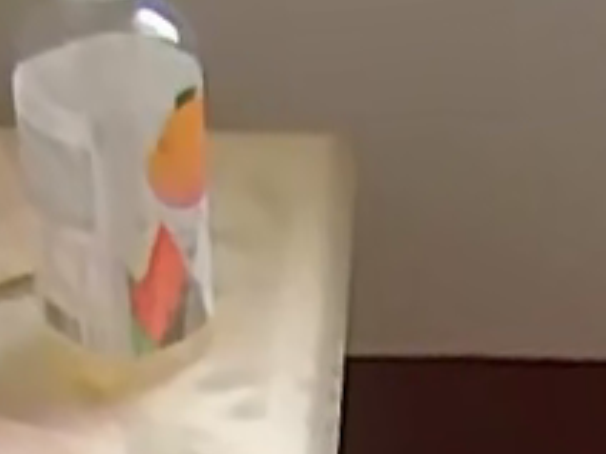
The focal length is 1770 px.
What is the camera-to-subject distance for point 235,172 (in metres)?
0.752

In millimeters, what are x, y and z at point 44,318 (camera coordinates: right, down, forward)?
(-97, 34, 661)

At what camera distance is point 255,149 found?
0.769m

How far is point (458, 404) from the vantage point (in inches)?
42.10

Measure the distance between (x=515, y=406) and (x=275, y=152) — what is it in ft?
1.184

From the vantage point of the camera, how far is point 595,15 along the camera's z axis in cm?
74.7

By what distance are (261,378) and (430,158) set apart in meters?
0.230

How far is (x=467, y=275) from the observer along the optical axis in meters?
0.953

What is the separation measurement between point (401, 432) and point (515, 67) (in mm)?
388

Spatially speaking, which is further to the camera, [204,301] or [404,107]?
[404,107]

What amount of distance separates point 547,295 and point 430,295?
0.063 meters

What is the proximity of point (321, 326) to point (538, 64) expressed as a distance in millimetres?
170

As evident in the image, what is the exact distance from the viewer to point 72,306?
0.639m

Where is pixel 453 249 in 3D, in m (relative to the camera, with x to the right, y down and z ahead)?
(0.078, 0.012, 0.932)

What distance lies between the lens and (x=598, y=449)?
1.093m

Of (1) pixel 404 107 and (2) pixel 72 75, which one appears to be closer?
(2) pixel 72 75

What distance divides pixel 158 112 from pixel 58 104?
0.035 metres

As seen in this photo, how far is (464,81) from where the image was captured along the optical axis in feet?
2.557

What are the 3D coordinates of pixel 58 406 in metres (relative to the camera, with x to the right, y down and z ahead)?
(-0.090, 0.066, 0.643)

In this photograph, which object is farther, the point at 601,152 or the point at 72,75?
the point at 601,152

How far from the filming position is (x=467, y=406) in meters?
1.071
